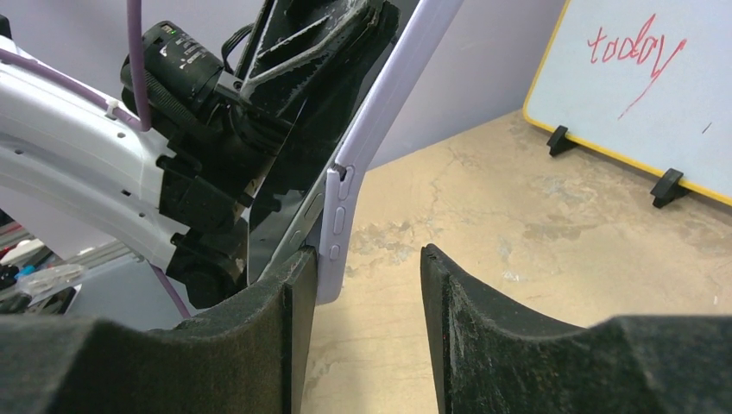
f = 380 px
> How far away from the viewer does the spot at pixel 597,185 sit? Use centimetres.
approx. 44.1 centimetres
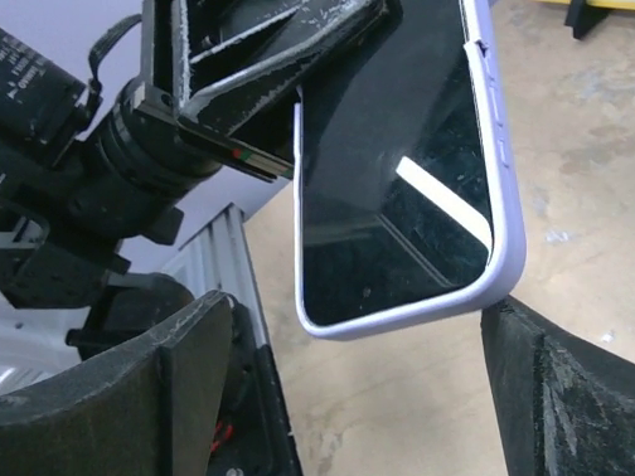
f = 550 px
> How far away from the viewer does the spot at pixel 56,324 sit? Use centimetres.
approx. 38.9 centimetres
